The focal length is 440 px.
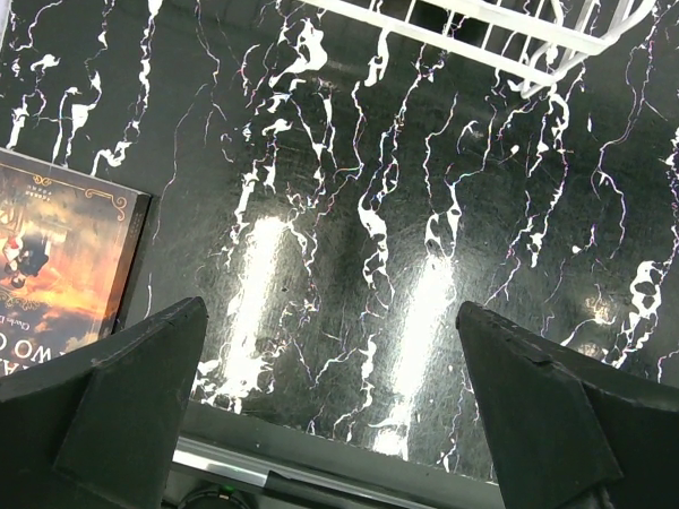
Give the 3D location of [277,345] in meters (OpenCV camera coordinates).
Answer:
(-0.049, 0.072, 0.348)

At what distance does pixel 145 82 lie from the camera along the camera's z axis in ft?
1.119

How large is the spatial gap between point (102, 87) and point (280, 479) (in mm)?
341

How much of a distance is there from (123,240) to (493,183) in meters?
0.283

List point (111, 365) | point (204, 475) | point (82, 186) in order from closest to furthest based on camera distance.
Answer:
point (111, 365) < point (82, 186) < point (204, 475)

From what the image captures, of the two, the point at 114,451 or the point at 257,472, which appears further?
the point at 257,472

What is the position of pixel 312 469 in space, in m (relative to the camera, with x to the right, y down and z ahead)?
(-0.021, 0.175, 0.356)

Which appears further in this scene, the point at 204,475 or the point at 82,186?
the point at 204,475

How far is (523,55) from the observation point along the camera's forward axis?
331mm

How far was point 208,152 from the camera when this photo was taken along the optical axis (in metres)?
0.342

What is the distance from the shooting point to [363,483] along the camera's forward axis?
354mm

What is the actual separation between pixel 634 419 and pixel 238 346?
0.314 meters

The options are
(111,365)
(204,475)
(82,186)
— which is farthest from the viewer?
(204,475)

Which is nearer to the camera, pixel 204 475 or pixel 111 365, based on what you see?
pixel 111 365

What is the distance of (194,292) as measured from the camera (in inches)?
13.70

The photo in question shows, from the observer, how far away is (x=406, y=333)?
34.5 cm

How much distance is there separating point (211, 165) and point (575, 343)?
1.036 feet

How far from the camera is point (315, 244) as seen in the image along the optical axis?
343 mm

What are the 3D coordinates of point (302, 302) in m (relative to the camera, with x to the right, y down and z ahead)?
(-0.029, 0.038, 0.346)

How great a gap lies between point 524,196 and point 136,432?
1.035 feet

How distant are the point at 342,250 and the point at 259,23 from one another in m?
0.187

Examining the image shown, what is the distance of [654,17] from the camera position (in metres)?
0.329

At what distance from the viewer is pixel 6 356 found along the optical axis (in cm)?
33.2
